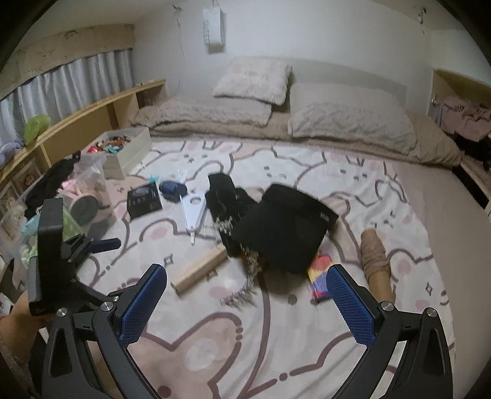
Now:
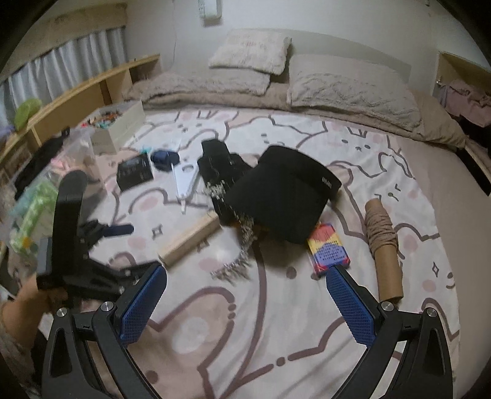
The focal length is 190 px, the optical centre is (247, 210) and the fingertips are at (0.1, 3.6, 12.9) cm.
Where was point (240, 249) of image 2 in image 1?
[246, 279]
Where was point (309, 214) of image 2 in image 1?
[308, 247]
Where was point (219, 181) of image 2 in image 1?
[227, 216]
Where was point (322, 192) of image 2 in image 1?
[320, 227]
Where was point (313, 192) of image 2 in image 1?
[312, 227]
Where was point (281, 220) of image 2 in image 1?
[283, 254]
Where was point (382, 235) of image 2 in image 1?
[375, 262]
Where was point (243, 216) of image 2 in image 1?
[249, 249]
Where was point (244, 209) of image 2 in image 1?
[249, 242]
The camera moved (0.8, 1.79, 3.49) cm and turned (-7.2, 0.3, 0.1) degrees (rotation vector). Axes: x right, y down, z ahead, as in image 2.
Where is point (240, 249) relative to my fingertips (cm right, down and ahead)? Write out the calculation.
In image 1: (246, 279)
Lens distortion: small
Corrected for the turn = (246, 279) rotated by (7.2, -0.3, -0.1) degrees = (245, 253)
Parallax in x = 245 - 240 = 5 px, too small to triangulate
Estimated depth ~ 31.2 cm
Right of the camera ~ -1.2 cm
Down from the camera ~ 6.6 cm
From the fingertips = (right, down, depth) - fingertips = (-1.2, 6.6, 31.2) - (0.1, 3.6, 12.9) = (-1.3, 3.0, 18.3) cm
Would closing now pinch that exact spot? no
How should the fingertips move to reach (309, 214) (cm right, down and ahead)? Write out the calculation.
In image 1: (308, 247)
Lens distortion: small
Corrected for the turn = (308, 247) rotated by (7.2, -0.3, -0.1) degrees = (306, 223)
Parallax in y = 223 - 214 = 9 px, too small to triangulate
Estimated depth ~ 28.4 cm
Right of the camera ~ 9.6 cm
Down from the camera ~ 0.7 cm
From the fingertips = (right, down, depth) - fingertips = (9.6, 0.7, 28.4) - (0.1, 3.6, 12.9) = (9.5, -2.9, 15.5) cm
Would closing now pinch that exact spot? no
